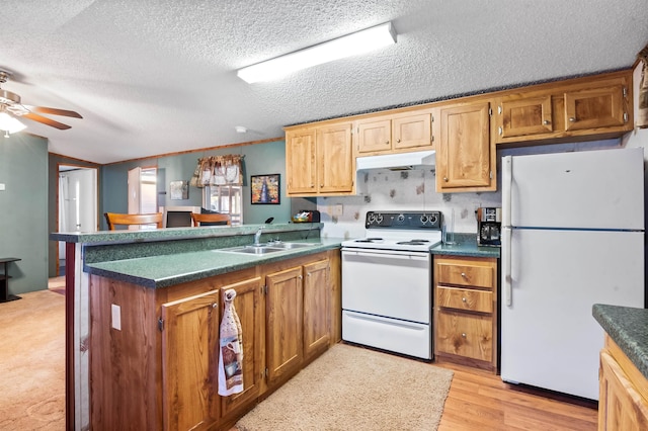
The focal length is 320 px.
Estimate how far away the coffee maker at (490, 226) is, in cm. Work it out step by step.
Edge pixels: (489, 207), (489, 245)
Actual span ~ 32.7 cm
Span in the image = 245 - 207 = 38 px
Depth = focal length * actual span / span in the image = 320 * 32.7 / 38 = 275.4 cm
